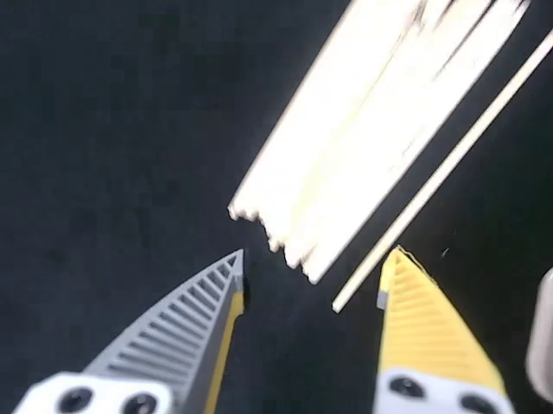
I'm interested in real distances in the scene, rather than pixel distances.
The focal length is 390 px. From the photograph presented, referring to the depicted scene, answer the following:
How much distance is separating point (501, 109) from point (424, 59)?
0.049 m

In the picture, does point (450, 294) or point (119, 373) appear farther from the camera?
point (450, 294)

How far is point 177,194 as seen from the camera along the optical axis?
0.218m

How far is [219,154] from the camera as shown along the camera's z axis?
22.0cm

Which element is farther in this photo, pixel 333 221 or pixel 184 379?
pixel 333 221

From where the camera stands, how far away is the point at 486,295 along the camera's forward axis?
0.654ft

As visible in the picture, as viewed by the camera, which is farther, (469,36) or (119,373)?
(469,36)

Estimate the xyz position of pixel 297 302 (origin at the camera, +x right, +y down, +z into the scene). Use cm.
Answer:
(1.6, 5.2, 20.5)

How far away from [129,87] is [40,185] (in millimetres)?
75

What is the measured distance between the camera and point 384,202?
209 millimetres

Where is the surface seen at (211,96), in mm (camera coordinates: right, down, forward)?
(-32, -61, 226)

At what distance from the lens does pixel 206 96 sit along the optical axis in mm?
226

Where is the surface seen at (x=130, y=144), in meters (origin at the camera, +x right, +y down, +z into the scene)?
(-0.078, -0.033, 0.224)

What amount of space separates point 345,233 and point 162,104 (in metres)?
0.126

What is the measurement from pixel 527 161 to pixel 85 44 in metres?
0.258

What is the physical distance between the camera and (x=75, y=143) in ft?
0.743

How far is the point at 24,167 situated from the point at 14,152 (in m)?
0.012

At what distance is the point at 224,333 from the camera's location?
0.105 meters

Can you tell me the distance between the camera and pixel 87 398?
0.072 meters

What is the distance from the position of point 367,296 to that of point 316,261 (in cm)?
3.1

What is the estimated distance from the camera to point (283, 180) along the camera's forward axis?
0.698 ft
